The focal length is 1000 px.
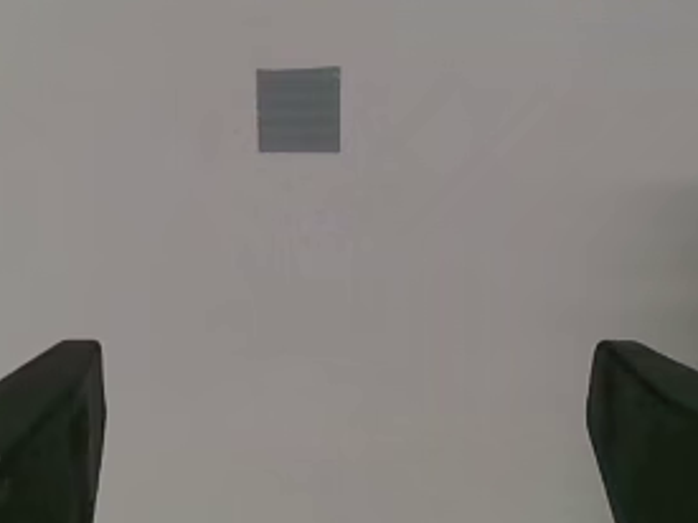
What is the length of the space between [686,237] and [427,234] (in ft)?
0.250

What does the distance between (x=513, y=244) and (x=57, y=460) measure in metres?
0.220

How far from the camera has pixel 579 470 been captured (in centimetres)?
29.5

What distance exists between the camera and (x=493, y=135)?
291 mm

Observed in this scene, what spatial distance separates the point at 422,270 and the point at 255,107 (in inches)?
2.62

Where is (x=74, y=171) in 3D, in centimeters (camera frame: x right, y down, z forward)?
(-7.7, -2.5, 27.3)

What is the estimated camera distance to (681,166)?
299 millimetres

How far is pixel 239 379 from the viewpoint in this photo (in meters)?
0.280

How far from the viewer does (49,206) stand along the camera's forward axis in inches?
10.70

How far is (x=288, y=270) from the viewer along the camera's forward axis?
282 mm

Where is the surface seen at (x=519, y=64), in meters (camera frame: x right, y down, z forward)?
(0.048, -0.057, 0.291)

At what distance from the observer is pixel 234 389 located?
27.9 cm

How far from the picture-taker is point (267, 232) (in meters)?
0.281

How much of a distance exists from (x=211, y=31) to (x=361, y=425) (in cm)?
12.0

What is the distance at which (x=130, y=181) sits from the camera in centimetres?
27.6

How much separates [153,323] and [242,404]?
0.111ft

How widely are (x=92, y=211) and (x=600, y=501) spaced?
16.7 cm

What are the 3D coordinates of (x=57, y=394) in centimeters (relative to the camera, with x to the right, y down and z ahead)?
(-2.6, 1.2, 8.7)
